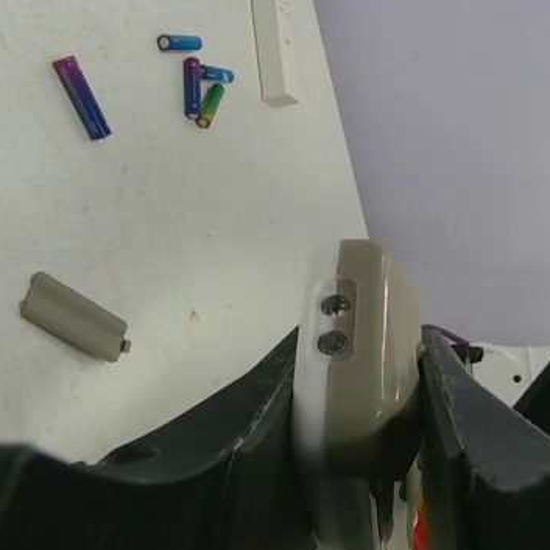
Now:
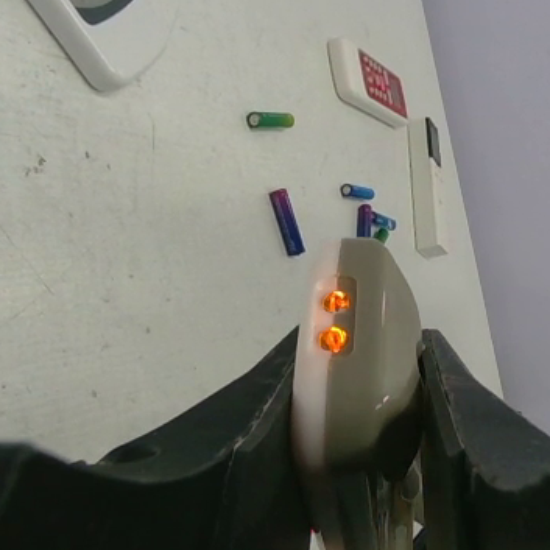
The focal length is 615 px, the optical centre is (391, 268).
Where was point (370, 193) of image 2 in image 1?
[196, 43]
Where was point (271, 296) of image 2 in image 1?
[73, 194]
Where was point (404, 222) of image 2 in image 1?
[244, 70]
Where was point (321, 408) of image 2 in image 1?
moved
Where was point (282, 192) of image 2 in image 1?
[70, 61]
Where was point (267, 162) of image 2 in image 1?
[43, 21]
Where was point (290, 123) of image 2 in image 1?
out of view
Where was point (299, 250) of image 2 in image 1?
[104, 131]
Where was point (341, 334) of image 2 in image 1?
moved
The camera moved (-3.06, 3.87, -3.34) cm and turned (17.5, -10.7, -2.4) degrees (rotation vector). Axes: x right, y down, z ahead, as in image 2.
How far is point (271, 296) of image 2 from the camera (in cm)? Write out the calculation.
In image 1: (73, 194)
Lens distortion: small
Corrected for the turn = (73, 194) rotated by (-17.5, 10.7, 2.4) degrees = (205, 372)
Shift in y = 372 - 296 = 76 px
Pixels from centre = 372 - 268 = 104 px
Depth = (focal length * move down - pixels from centre * move ahead) / shift = (615 * 3.87 - 104 * (-3.34)) / 76 = (2380.05 - (-347.36)) / 76 = 2727.41 / 76 = 35.9 cm
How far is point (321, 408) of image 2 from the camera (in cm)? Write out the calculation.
In image 1: it moved, so can't triangulate
Depth ≈ 9.7 cm
